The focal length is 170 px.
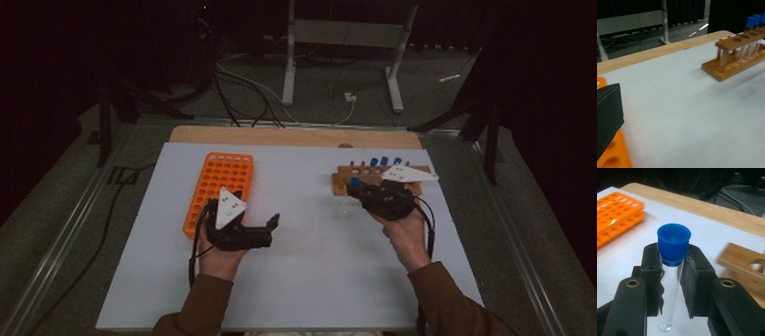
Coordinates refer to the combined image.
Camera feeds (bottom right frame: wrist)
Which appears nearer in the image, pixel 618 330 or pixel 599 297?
pixel 618 330

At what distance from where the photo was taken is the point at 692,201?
1.675 ft

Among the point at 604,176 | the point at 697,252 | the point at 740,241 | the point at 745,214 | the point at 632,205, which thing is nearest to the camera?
the point at 697,252

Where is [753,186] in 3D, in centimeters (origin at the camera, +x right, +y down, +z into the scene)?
(63.4, -58.6, 159.0)

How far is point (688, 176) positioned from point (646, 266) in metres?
1.60

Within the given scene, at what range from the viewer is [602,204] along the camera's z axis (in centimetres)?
38.9

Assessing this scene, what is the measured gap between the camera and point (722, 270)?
0.30m

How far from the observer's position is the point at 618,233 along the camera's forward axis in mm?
355

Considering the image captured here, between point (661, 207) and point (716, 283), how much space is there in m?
0.41

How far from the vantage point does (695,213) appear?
1.525ft

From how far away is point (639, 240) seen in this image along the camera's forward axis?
1.174 ft

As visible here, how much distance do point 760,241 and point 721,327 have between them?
0.32 metres

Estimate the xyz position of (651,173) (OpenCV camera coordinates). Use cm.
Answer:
(-27.3, -72.6, 149.7)

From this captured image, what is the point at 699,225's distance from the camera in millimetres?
391

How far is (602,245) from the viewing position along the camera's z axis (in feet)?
1.15

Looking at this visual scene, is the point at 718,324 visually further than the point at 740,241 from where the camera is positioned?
No

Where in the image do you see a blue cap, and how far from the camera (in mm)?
(674, 247), 69 mm

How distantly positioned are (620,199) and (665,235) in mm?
380
